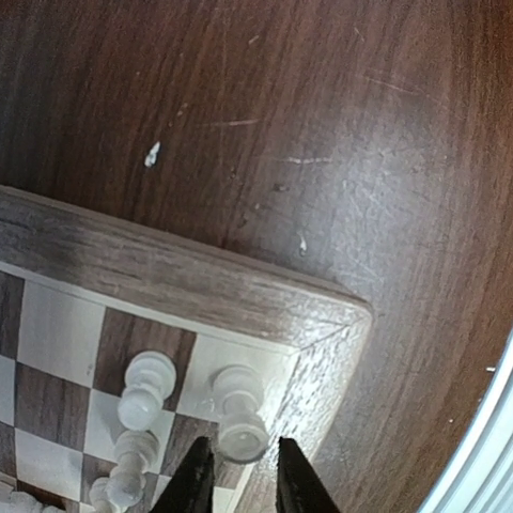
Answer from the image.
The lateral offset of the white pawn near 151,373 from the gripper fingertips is 3cm to the left.
